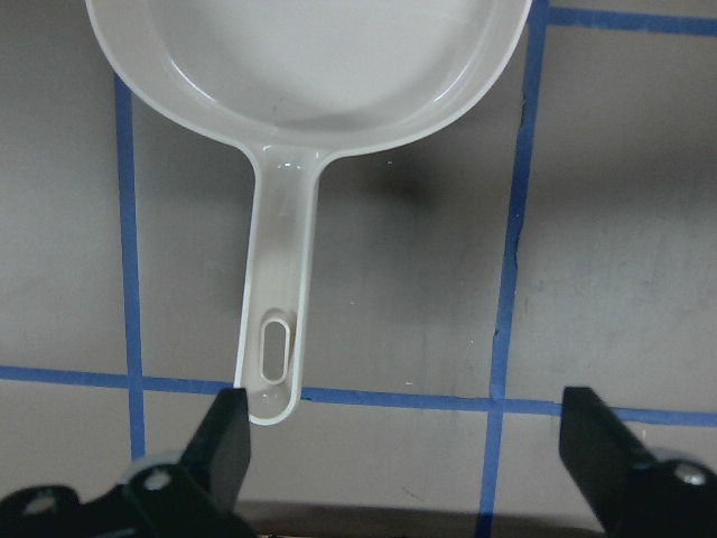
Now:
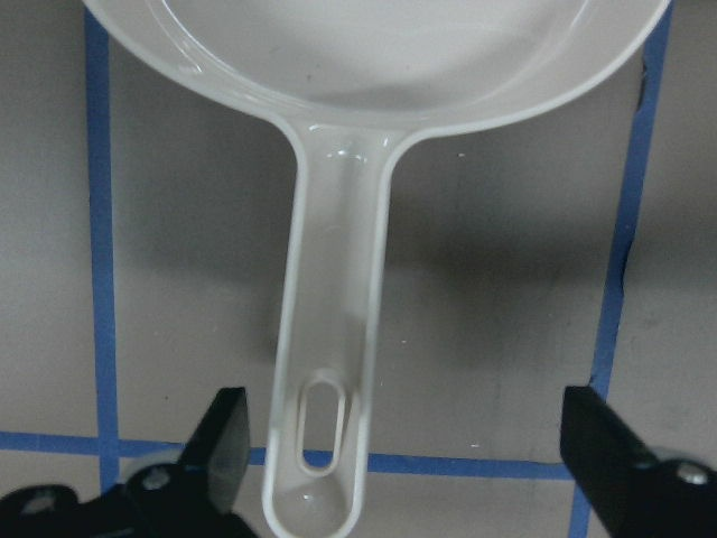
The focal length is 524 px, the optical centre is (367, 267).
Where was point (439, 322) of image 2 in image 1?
[378, 288]
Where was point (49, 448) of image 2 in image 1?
[91, 383]
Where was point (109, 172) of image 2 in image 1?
[133, 178]
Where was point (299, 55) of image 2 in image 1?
[268, 93]
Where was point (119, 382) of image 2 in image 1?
[142, 333]
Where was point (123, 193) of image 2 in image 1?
[144, 193]
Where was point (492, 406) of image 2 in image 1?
[420, 352]
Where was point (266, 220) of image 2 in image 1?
[247, 212]
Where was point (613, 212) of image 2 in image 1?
[506, 204]
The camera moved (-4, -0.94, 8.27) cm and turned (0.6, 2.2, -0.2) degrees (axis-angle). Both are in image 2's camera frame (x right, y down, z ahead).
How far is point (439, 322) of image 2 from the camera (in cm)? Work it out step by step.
In image 1: (378, 288)
Lens distortion: small
Corrected for the turn = (378, 288) rotated by (-0.6, -2.2, 0.2) degrees = (358, 294)
Disparity in x = 358 - 439 = -81 px
Pixels from centre = 358 - 367 = -9 px
Depth = (focal length * move right - pixels from centre * move ahead) / disparity = (524 * (-4) - (-9) * 8.27) / (-81) = (-2096 - (-74.43)) / (-81) = -2021.57 / (-81) = 25.0 cm
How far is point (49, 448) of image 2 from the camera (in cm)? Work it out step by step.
In image 1: (91, 383)
Lens distortion: small
Corrected for the turn = (91, 383) rotated by (-0.6, -2.2, 0.2) degrees = (64, 390)
Disparity in y = 390 - 448 = -58 px
Pixels from centre = 390 - 267 = 123 px
Depth = (focal length * move down - pixels from centre * move ahead) / disparity = (524 * (-0.94) - 123 * 8.27) / (-58) = (-492.56 - 1017.21) / (-58) = -1509.77 / (-58) = 26.0 cm
